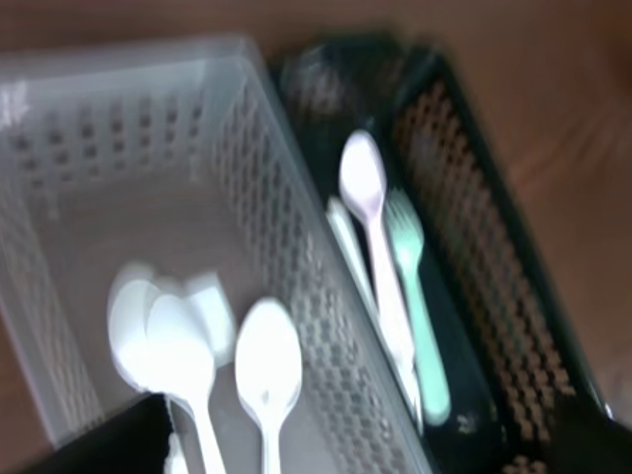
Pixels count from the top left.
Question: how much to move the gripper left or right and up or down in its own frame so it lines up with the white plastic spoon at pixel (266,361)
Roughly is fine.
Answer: Left: 0.05 m, then down: 0.10 m.

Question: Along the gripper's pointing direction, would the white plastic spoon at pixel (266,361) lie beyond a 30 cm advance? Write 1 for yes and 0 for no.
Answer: 0

